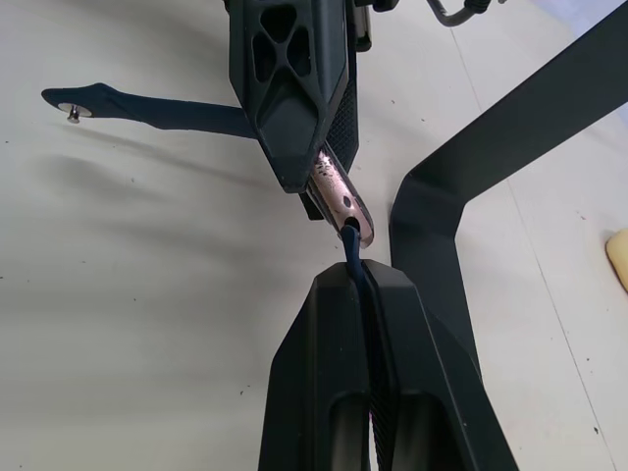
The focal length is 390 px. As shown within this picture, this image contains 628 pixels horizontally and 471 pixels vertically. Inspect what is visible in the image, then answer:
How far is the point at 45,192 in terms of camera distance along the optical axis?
0.149 meters

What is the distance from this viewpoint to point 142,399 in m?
0.133

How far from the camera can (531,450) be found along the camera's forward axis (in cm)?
21.1

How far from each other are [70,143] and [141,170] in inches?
1.16

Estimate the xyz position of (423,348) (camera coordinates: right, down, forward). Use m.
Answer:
(0.018, 0.019, 0.064)

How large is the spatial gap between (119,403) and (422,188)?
0.198m

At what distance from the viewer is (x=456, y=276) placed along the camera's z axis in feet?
0.805

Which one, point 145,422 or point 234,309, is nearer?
point 145,422

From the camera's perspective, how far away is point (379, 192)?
248 millimetres

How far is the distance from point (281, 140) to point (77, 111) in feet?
0.324

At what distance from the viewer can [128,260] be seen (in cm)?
15.2

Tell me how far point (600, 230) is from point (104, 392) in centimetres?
45.0

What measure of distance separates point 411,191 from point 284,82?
170mm

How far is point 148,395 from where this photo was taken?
0.442 feet

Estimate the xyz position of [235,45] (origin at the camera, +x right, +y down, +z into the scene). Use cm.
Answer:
(-1.9, -4.6, 9.4)

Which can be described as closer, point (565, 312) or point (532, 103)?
point (532, 103)

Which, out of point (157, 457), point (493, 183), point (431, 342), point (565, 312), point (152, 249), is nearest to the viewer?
point (431, 342)

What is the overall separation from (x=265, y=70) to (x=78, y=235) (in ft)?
0.340

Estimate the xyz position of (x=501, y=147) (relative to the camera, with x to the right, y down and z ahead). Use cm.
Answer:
(10.4, -4.8, 21.1)

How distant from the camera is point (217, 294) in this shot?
16.3 cm

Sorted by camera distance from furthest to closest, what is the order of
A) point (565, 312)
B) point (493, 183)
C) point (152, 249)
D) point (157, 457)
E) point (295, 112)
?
point (565, 312) > point (493, 183) > point (152, 249) > point (157, 457) > point (295, 112)

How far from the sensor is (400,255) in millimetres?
230

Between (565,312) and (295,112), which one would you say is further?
(565,312)
